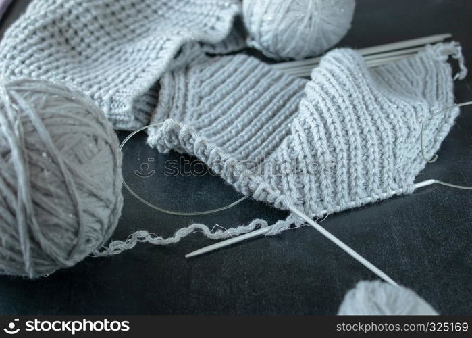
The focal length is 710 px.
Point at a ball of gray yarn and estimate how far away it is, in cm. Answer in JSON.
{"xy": [383, 301], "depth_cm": 30.9}
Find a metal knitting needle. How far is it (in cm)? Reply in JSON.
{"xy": [266, 230], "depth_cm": 36.6}
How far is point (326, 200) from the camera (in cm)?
37.3
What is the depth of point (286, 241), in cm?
36.6
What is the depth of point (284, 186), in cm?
37.3
